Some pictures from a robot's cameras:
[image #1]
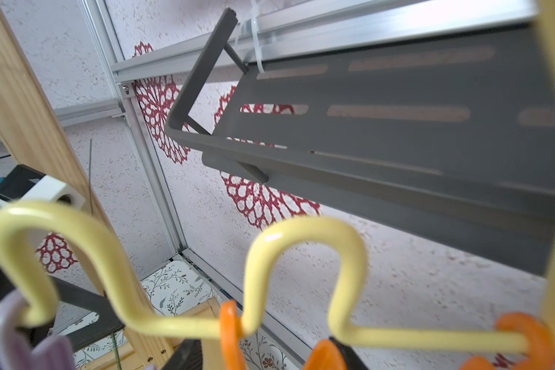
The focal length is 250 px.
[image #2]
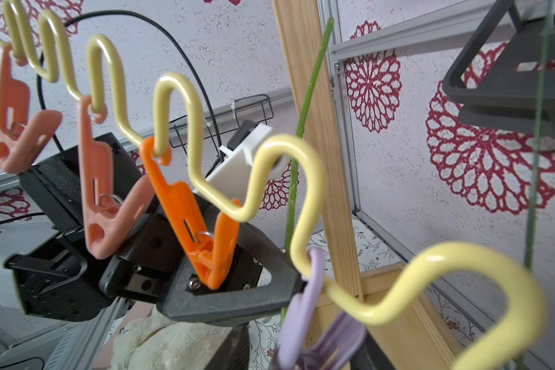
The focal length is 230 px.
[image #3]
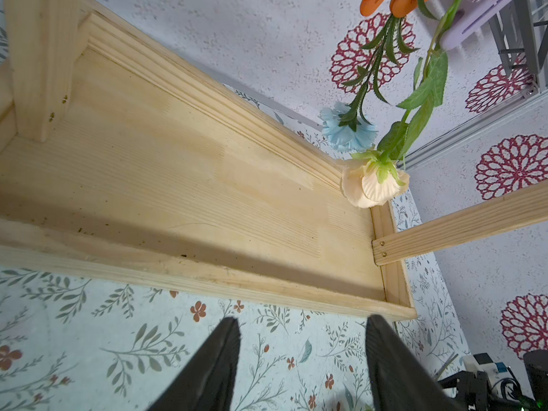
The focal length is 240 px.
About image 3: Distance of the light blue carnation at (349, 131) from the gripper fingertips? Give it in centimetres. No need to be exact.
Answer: 21
